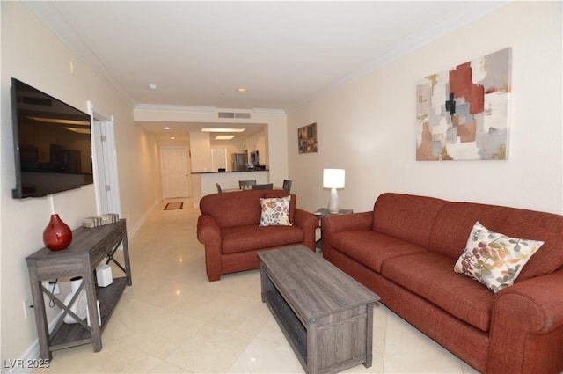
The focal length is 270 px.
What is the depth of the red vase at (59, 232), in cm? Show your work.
Edges: (56, 213), (56, 251)
True size ~ 25.4 cm
Size in the image = 251 - 213 = 38 px
Distance from the camera = focal length * true size / size in the image = 270 * 25.4 / 38 = 180.5 cm
